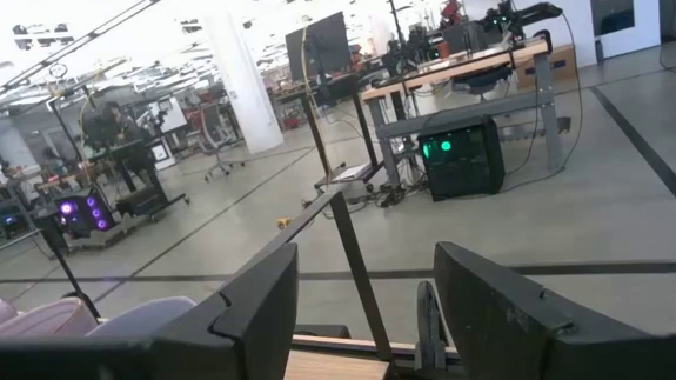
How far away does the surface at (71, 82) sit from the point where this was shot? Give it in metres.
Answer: 4.534 metres from the camera.
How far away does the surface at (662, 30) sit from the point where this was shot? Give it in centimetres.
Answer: Around 466.5 centimetres.
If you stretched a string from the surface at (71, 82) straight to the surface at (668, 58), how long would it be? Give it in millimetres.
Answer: Approximately 6950 millimetres.
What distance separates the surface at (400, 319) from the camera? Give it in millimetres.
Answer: Looks like 1668 millimetres.
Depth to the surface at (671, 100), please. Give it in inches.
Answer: I'd estimate 122.8 inches.
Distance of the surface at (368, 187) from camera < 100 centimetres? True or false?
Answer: false
